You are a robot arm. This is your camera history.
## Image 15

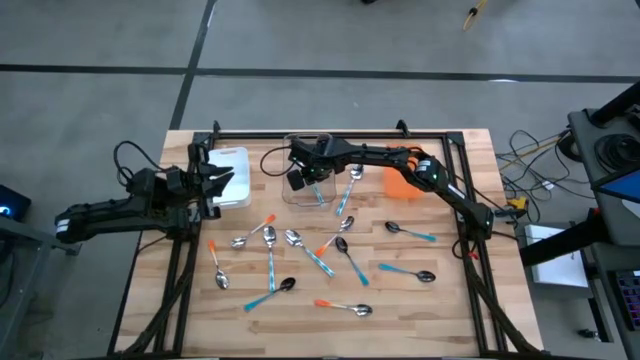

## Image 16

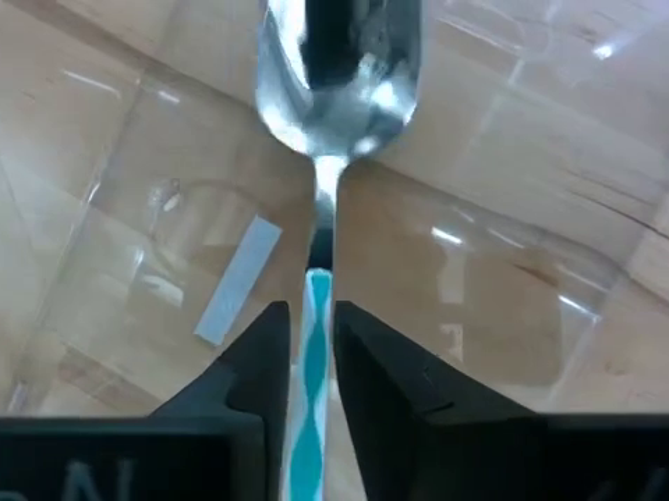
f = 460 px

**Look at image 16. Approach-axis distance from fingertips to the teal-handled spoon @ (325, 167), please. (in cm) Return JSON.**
{"estimate_cm": 2.5}

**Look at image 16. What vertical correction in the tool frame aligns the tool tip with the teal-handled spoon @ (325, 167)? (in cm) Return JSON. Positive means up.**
{"up_cm": 3.3}

